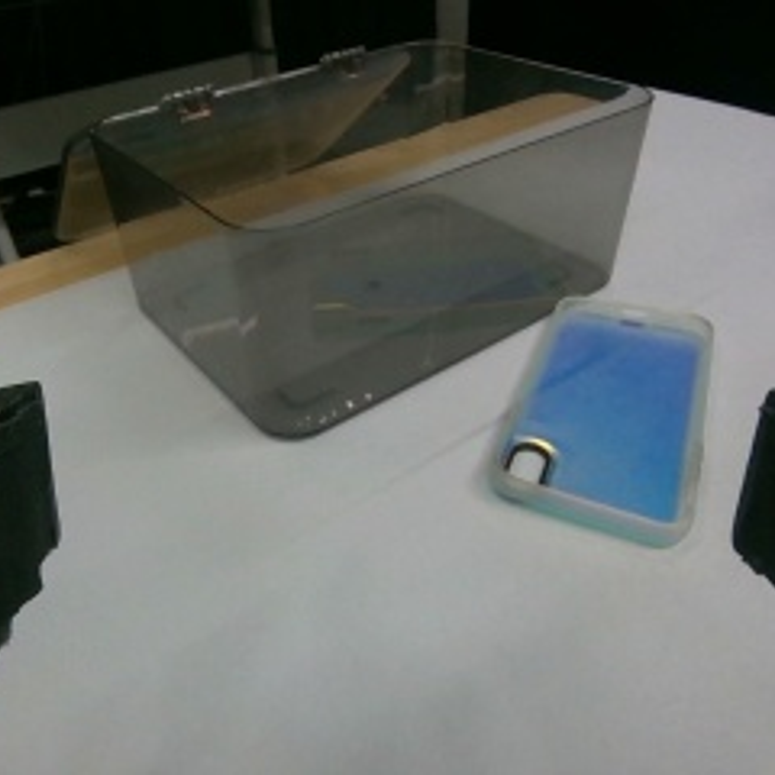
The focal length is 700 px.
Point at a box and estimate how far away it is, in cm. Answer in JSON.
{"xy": [369, 201], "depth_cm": 25.4}
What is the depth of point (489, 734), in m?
0.20
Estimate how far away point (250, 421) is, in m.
0.31
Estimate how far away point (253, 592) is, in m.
0.24
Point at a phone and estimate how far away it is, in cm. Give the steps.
Pixel: (599, 447)
Opposite edges: (521, 383), (700, 439)
Apparent size = √((700 - 521)² + (439 - 383)²) = 188 px
Actual size ≈ 7.6 cm
Distance from the camera = focal length · actual size / apparent size = 700 · 7.6 / 188 = 28.3 cm
